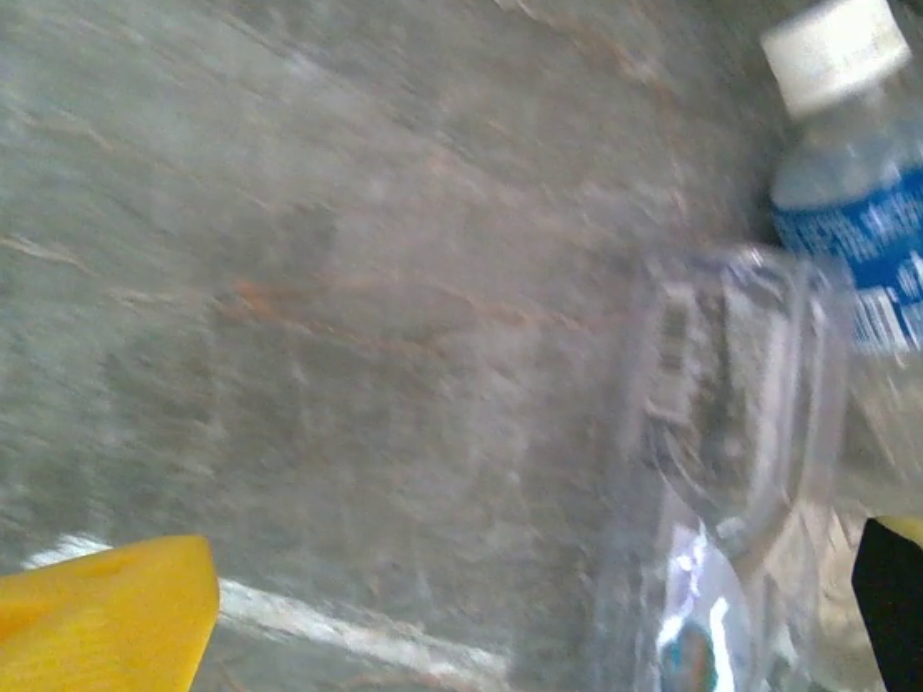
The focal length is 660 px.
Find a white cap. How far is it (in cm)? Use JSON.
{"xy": [840, 47], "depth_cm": 15.9}
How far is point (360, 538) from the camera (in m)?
0.17
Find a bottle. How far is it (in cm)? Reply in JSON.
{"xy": [903, 183], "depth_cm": 15.7}
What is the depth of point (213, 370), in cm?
15.2
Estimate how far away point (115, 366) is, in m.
0.14
